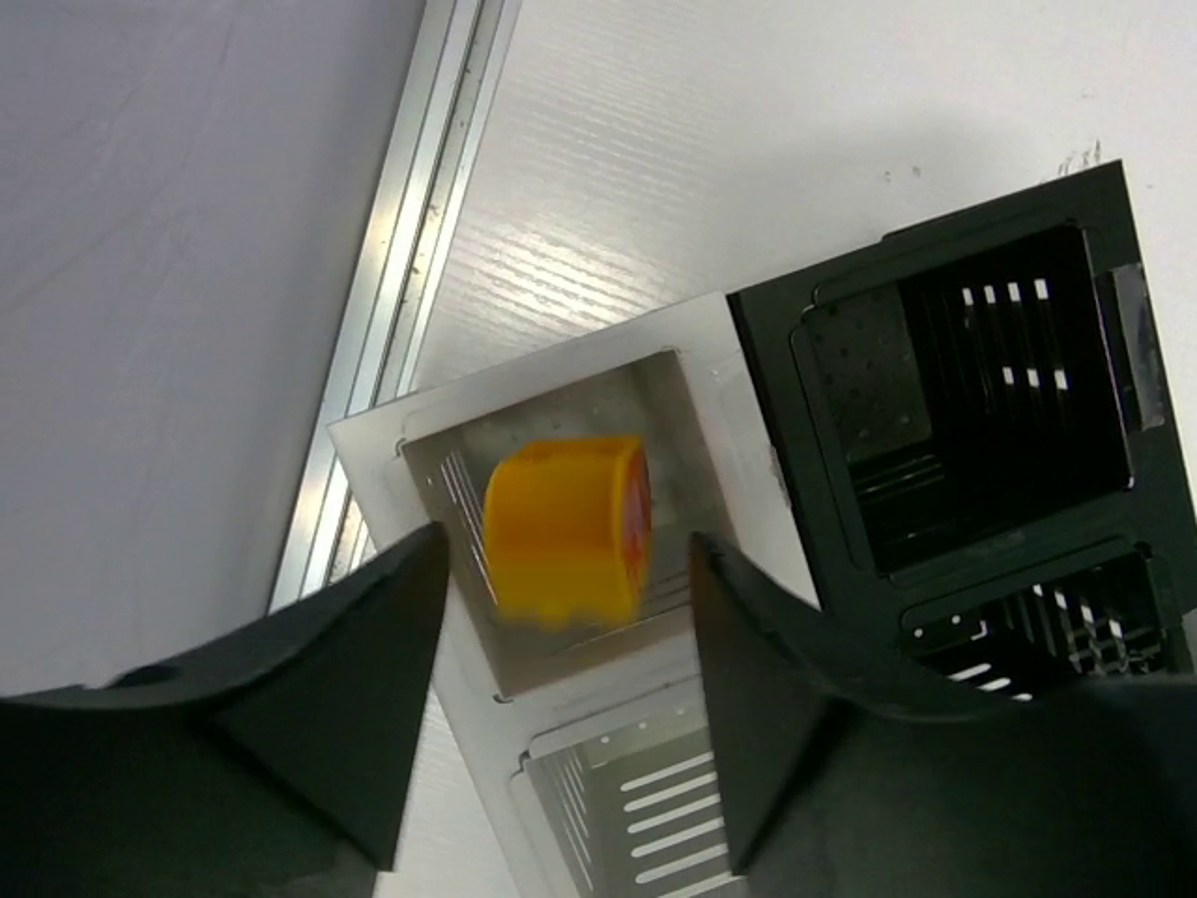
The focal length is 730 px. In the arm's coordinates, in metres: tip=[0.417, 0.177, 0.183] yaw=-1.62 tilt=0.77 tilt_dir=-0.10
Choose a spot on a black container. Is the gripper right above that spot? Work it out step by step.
Black container: pixel (958, 375)
Going straight down, the gripper lands at: (567, 529)
Gap right in the image ≈ 0.144 m
Gap up in the image ≈ 0.033 m
Image right, in the arm's axes = (cos(yaw), sin(yaw)) = (cos(-1.62), sin(-1.62)) = (-0.049, -0.999)
Image up, in the arm's axes = (-sin(yaw), cos(yaw)) = (0.999, -0.049)
Move = gap right × image right + gap up × image up = 0.144 × (-0.049, -0.999) + 0.033 × (0.999, -0.049) = (0.026, -0.145) m
New position = tip + move = (0.417, 0.177) + (0.026, -0.145) = (0.443, 0.032) m
Distance to move = √(0.026² + (-0.145)²) = 0.147 m
Lined up (within 0.02 m)? 0.147 ≥ 0.02, so no
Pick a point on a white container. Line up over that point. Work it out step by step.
White container: pixel (533, 700)
Going straight down, the gripper lands at: (567, 529)
Gap right in the image ≈ -0.009 m
Gap up in the image ≈ -0.055 m
Image right, in the arm's axes = (cos(yaw), sin(yaw)) = (cos(-1.62), sin(-1.62)) = (-0.049, -0.999)
Image up, in the arm's axes = (-sin(yaw), cos(yaw)) = (0.999, -0.049)
Move = gap right × image right + gap up × image up = -0.009 × (-0.049, -0.999) + (-0.055) × (0.999, -0.049) = (-0.055, 0.012) m
New position = tip + move = (0.417, 0.177) + (-0.055, 0.012) = (0.362, 0.189) m
Distance to move = √((-0.055)² + 0.012²) = 0.056 m
Lined up before the move (within 0.02 m)? 0.056 ≥ 0.02, so no
